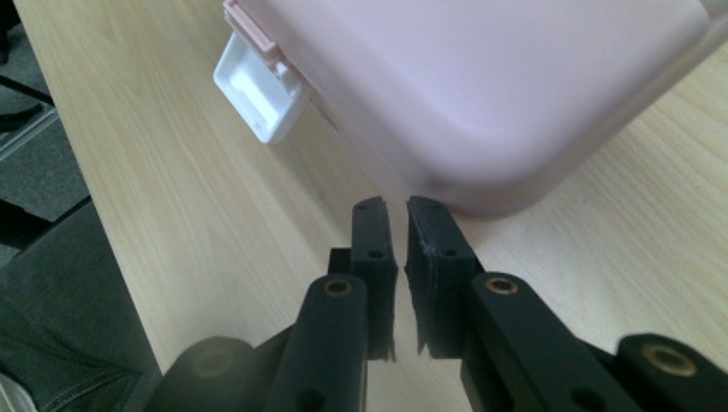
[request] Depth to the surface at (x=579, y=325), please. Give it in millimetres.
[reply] Approximately 207 mm.
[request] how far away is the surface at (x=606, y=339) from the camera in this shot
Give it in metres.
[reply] 0.202 m or so.
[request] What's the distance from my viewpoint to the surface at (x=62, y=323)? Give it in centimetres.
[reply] Roughly 34.0 cm from the viewpoint.
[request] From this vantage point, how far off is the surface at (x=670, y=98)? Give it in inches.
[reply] 8.9 in, roughly.
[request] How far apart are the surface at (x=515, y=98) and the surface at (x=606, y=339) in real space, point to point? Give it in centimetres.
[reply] Best guess: 17.4 cm.
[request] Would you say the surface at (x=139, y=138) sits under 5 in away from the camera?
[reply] Nope
